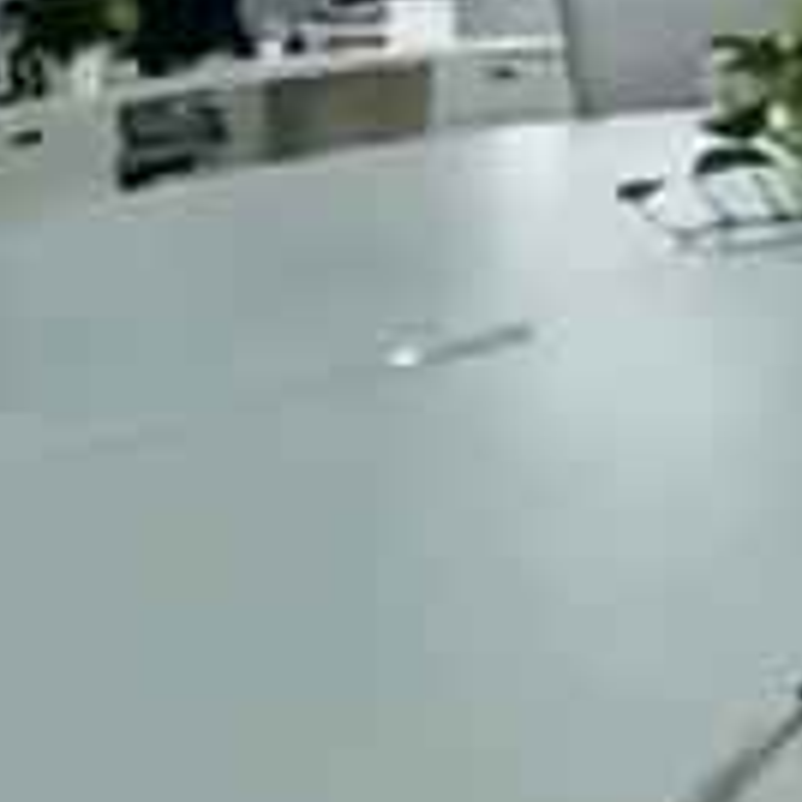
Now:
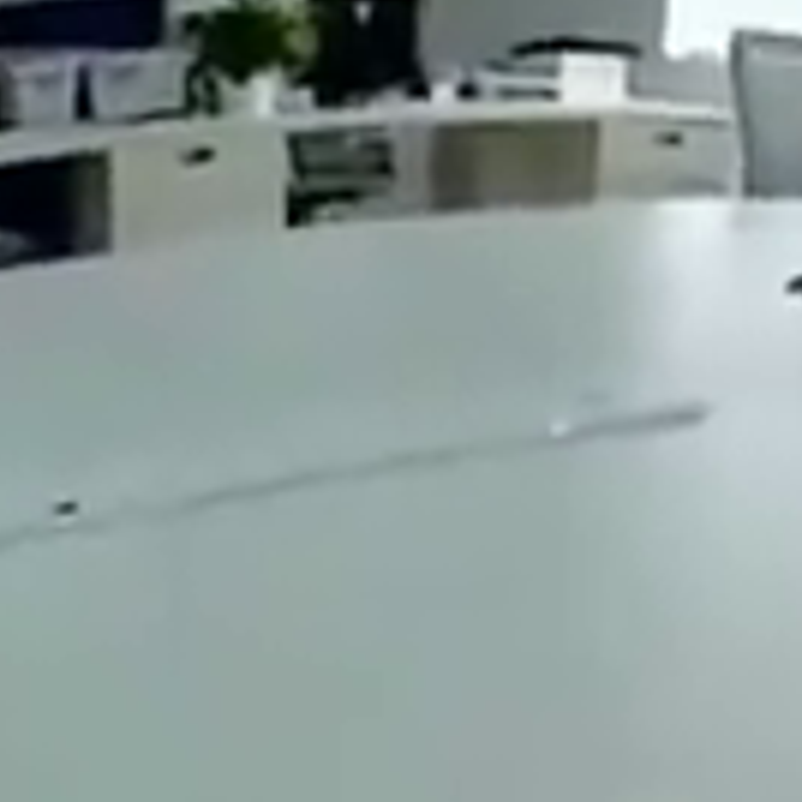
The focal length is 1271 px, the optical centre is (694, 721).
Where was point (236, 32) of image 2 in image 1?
[58, 12]
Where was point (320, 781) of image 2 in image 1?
[129, 764]
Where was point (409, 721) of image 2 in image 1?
[224, 687]
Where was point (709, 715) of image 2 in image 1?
[548, 645]
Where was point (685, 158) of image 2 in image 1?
[520, 90]
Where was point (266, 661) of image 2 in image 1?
[73, 640]
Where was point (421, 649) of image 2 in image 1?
[236, 608]
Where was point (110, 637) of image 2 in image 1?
out of view
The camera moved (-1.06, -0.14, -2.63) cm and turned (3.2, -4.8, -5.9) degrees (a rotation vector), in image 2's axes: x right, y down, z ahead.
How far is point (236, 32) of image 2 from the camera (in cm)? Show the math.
Match in image 1: (58, 12)
Lens distortion: too large to triangulate
Depth by eye ≈ 279.7 cm
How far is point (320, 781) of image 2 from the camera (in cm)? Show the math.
Match in image 1: (129, 764)
Lens distortion: too large to triangulate
Depth by eye ≈ 25.9 cm
